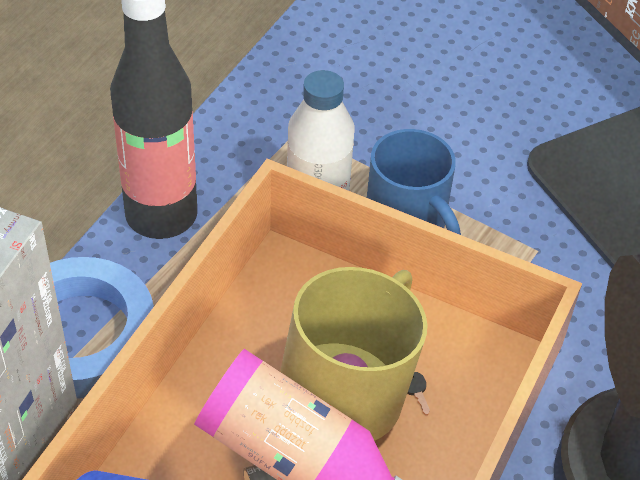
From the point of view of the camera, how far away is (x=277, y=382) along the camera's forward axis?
2.600 ft

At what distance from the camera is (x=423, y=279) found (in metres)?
0.962

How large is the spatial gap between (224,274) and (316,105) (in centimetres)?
14.9

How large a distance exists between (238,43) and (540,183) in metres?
1.538

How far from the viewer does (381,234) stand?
0.949 m

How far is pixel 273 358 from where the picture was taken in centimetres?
92.8

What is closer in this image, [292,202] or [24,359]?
[24,359]

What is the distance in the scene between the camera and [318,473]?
777mm

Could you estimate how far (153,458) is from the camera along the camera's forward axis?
0.868 m

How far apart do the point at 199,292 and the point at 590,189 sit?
0.355m

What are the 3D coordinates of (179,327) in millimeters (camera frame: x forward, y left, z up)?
(902, 103, -64)

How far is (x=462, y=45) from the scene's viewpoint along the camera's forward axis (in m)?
1.177

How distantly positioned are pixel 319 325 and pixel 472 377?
0.127 meters

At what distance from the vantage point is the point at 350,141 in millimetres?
945

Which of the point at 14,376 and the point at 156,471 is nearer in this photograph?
the point at 14,376

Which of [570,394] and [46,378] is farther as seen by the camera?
[570,394]

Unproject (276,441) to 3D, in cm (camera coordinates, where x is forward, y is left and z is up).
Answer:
(77.8, 2.7, -12.7)
